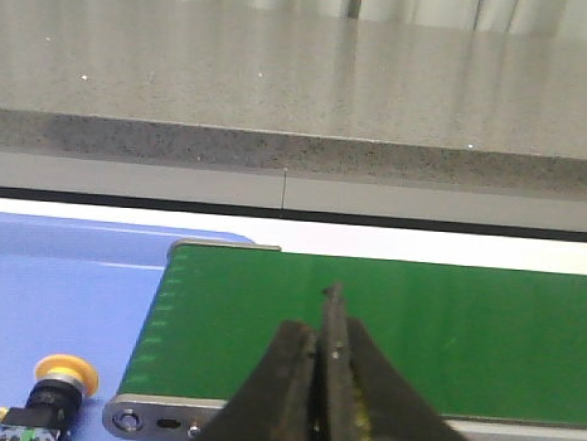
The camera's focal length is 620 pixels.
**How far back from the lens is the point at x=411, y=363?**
13.9 inches.

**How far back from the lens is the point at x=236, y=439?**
3.0 inches.

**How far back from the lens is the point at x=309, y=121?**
24.3 inches.

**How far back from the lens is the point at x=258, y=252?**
17.5 inches.

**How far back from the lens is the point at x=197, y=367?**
13.5 inches.

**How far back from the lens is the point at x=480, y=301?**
16.2 inches.

